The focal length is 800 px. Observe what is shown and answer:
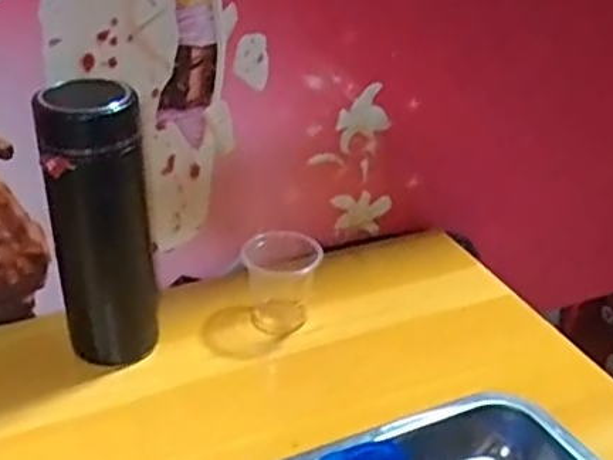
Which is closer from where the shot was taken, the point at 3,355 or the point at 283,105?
the point at 3,355

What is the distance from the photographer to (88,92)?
599mm

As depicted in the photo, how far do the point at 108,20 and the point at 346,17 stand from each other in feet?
0.81

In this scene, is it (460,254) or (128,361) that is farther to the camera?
(460,254)

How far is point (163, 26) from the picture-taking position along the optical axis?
684 mm

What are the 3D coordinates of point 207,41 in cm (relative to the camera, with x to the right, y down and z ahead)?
(-8.7, -16.5, 70.7)

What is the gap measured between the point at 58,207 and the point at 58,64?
126 millimetres

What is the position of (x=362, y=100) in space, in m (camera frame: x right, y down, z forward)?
(0.056, -0.129, 0.798)

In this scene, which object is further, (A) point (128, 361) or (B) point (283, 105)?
(B) point (283, 105)

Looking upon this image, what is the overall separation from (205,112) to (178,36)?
71 millimetres

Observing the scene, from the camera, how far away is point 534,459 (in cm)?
55.0

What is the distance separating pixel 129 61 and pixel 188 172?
4.55 inches

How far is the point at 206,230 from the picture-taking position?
0.77 metres

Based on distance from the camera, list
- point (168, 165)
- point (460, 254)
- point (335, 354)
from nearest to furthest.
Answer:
point (335, 354), point (168, 165), point (460, 254)

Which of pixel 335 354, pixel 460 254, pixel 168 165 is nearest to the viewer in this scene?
pixel 335 354

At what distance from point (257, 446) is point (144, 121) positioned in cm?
30.4

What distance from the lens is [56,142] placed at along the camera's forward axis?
58.6cm

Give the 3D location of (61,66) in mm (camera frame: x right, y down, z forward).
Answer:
(-199, -133, 654)

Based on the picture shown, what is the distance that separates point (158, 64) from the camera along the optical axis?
695mm

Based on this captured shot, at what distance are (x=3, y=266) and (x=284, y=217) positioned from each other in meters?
0.27

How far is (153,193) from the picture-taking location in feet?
2.41

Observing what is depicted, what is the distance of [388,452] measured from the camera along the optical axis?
52.6 centimetres

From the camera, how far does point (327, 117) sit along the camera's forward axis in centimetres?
81.1
